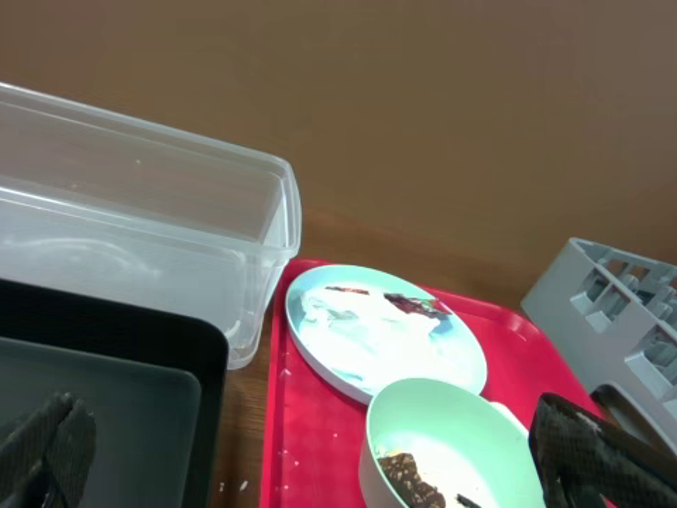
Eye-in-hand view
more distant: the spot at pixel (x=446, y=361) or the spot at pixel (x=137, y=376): the spot at pixel (x=446, y=361)
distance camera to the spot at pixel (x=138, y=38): 0.51 meters
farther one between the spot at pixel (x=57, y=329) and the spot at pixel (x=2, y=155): the spot at pixel (x=2, y=155)
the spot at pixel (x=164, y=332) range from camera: 0.30 meters
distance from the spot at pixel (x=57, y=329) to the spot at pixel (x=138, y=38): 0.37 meters
